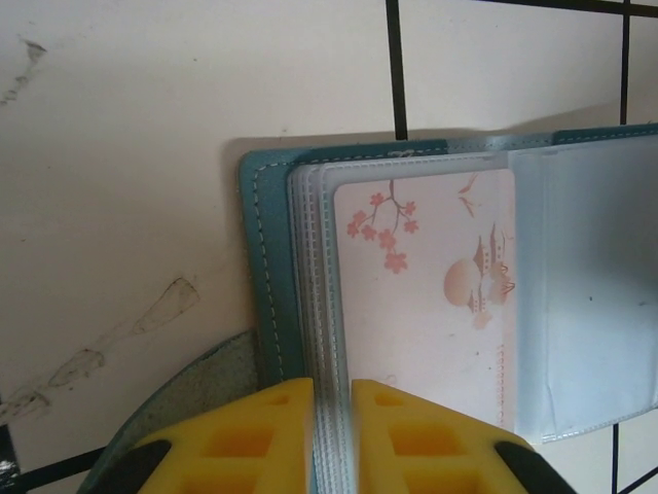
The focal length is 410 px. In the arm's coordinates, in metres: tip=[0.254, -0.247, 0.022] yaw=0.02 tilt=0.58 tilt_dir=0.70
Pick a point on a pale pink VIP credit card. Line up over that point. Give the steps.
Pale pink VIP credit card: pixel (428, 267)
Going straight down, the gripper lands at: (324, 389)
Error right in the picture ≈ 0.030 m
Error up in the picture ≈ 0.028 m
Picture right, in the arm's axes = (cos(yaw), sin(yaw)) = (cos(0.02), sin(0.02)) = (1.000, 0.020)
Picture up, in the arm's axes = (-sin(yaw), cos(yaw)) = (-0.020, 1.000)
Move = error right · picture right + error up · picture up = 0.030 · (1.000, 0.020) + 0.028 · (-0.020, 1.000) = (0.029, 0.029) m
Target = tip + move = (0.254, -0.247) + (0.029, 0.029) = (0.283, -0.218) m
Distance to move = √(0.029² + 0.029²) = 0.041 m
Lined up already (within 0.02 m)? 0.041 ≥ 0.02, so no
